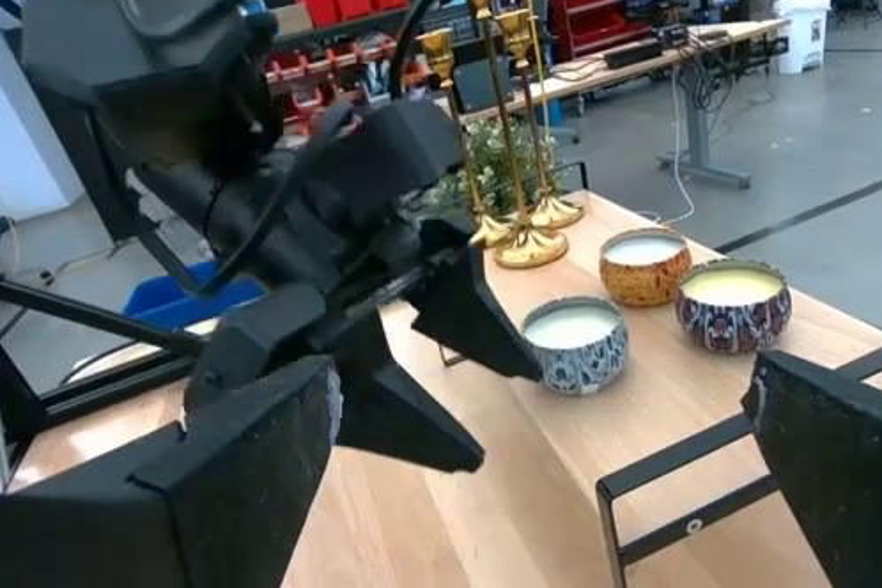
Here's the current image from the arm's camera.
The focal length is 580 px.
Measured left/right from the fingertips, the short round whitish candle near (574, 330) sits four centimetres to the right.
The fingertips would draw even with the short round whitish candle near (574, 330) after a forward move of twenty-one centimetres.
